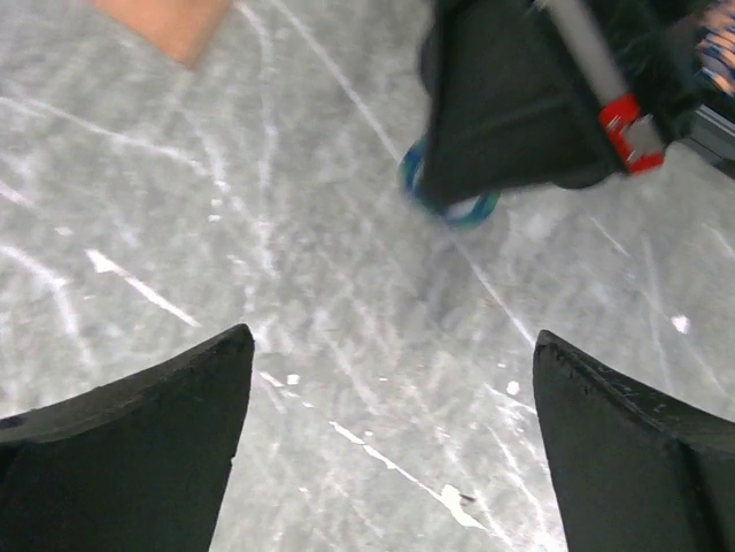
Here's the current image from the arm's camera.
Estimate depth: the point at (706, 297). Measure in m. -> 0.274
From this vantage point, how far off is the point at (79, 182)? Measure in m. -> 0.374
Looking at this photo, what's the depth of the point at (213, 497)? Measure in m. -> 0.122
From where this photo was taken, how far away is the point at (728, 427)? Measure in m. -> 0.074
